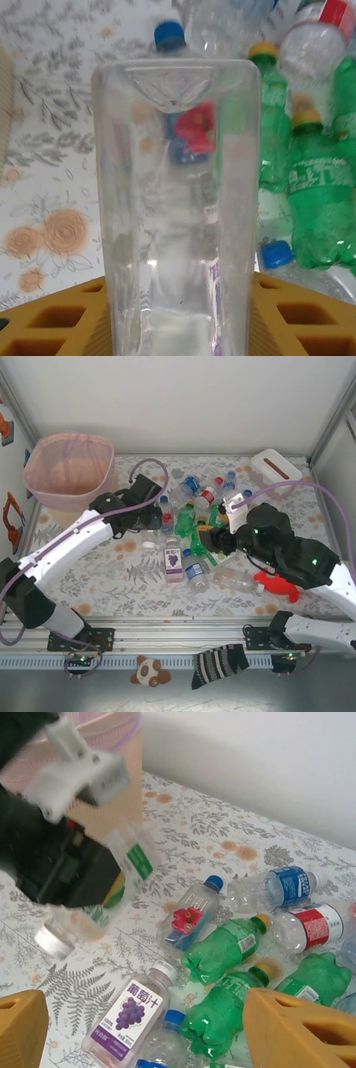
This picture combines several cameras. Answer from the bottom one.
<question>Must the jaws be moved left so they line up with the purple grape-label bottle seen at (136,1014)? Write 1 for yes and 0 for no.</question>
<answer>1</answer>
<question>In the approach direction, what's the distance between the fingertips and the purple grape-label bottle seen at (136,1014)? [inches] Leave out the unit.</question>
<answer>8.4</answer>
